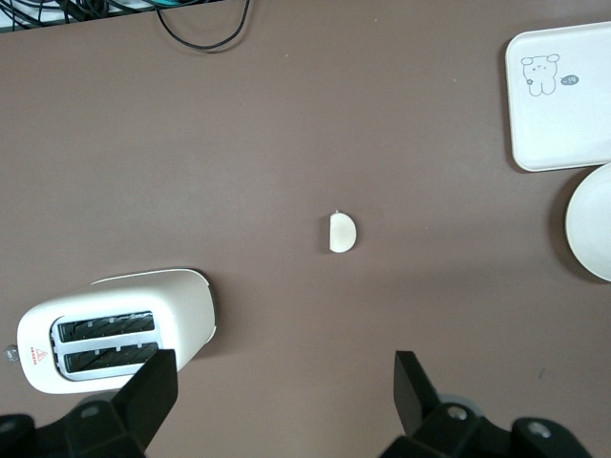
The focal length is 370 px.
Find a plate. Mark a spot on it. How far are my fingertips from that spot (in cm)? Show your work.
Where the fingertips would meet: at (285, 372), depth ~ 16.4 cm
Plate: at (588, 212), depth ~ 59.6 cm
Ahead = object depth - fingertip depth = 59.6 - 16.4 = 43.2 cm
Right of the fingertips ~ 46.6 cm
Down from the fingertips ~ -9.6 cm
Total distance = sqrt(ahead**2 + right**2 + down**2) = sqrt(43.2**2 + 46.6**2 + (-9.6)**2) = 64.3 cm
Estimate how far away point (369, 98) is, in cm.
60.5
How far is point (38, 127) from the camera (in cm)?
62.4
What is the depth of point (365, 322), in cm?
62.6
